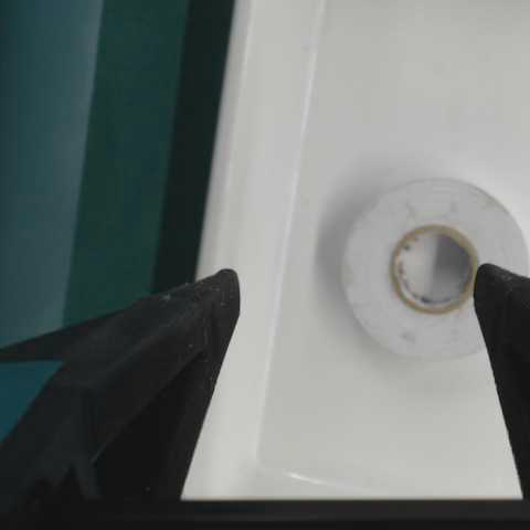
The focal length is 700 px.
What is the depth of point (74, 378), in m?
0.095
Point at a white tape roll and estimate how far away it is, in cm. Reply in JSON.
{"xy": [415, 247], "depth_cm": 29.0}
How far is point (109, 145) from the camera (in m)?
0.321
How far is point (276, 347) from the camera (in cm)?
32.1
